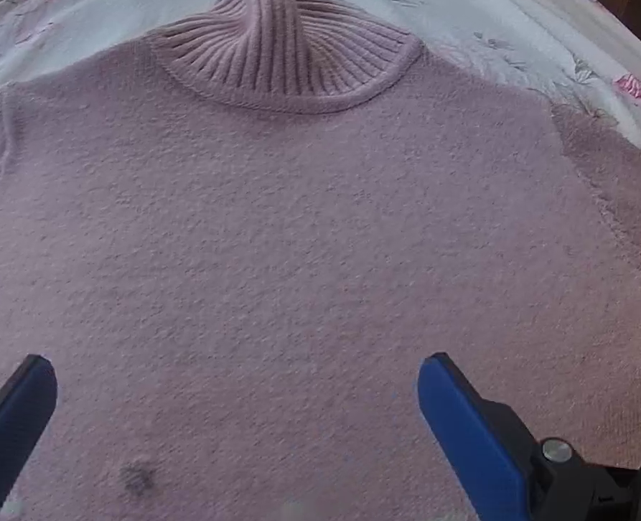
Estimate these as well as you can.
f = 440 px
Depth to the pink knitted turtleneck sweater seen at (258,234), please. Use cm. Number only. 19.4
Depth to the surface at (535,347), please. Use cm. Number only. 18.3
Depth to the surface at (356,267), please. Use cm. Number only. 19.2
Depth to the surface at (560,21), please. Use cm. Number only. 44.4
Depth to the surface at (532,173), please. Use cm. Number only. 23.8
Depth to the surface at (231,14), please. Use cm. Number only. 27.7
